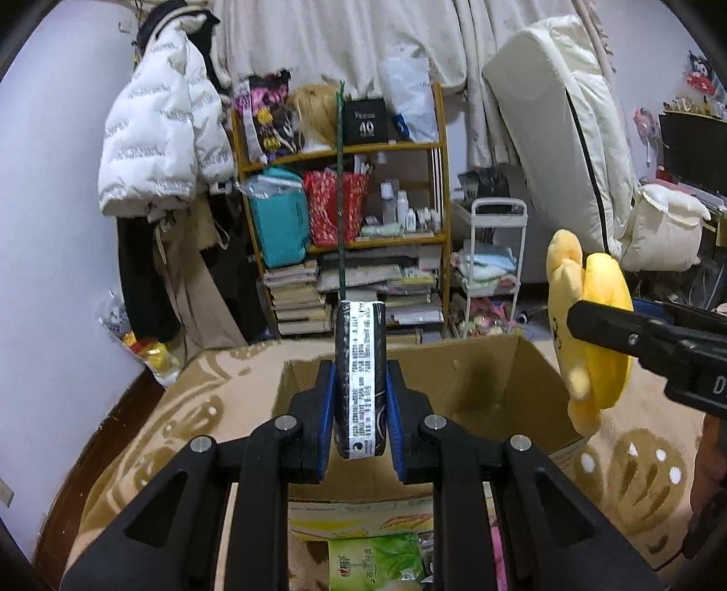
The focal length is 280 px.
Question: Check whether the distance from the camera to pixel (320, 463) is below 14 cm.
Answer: Yes.

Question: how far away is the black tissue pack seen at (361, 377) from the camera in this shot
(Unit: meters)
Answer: 0.103 m.

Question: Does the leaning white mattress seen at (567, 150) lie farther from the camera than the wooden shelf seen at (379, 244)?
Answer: No.

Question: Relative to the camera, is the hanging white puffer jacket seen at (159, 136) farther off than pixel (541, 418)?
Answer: Yes.

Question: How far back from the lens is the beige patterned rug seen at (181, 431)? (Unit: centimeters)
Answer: 30.0 cm.

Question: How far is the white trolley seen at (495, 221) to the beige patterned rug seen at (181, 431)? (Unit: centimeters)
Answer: 87.9 cm.

